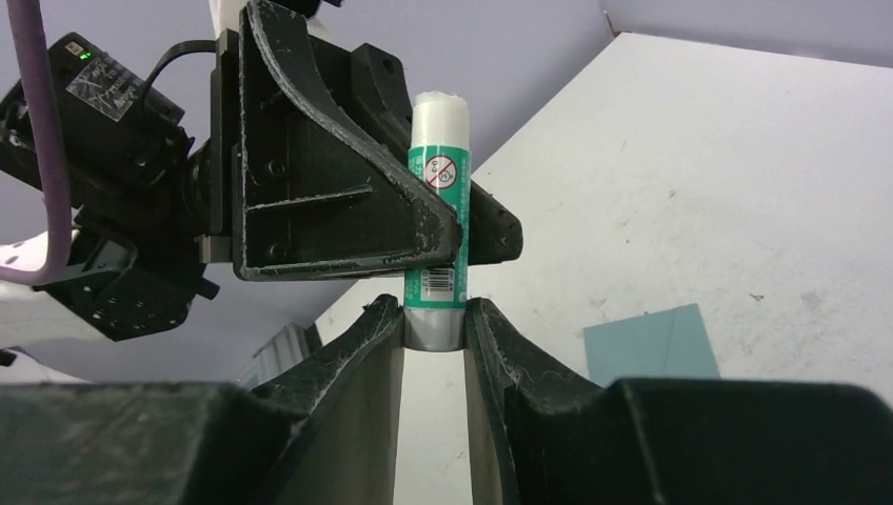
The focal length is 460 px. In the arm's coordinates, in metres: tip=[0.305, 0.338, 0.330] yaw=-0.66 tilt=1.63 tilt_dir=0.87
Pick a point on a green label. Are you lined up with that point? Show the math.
Green label: at (435, 286)
Spot straight below the gripper: (433, 307)
Error right in the image ≈ 0.013 m
Error up in the image ≈ -0.008 m (measured in the arm's xy plane; from this camera angle, the point appears above the landing spot)
Image right, in the arm's axes = (cos(yaw), sin(yaw)) = (cos(-0.66), sin(-0.66)) = (0.790, -0.613)
Image up, in the arm's axes = (-sin(yaw), cos(yaw)) = (0.613, 0.790)
Move = error right × image right + error up × image up = 0.013 × (0.790, -0.613) + (-0.008) × (0.613, 0.790) = (0.005, -0.014) m
New position = tip + move = (0.305, 0.338) + (0.005, -0.014) = (0.310, 0.324) m
Length of the move = √(0.005² + (-0.014)²) = 0.015 m
Lined up (within 0.02 m)? 0.015 < 0.02, so yes
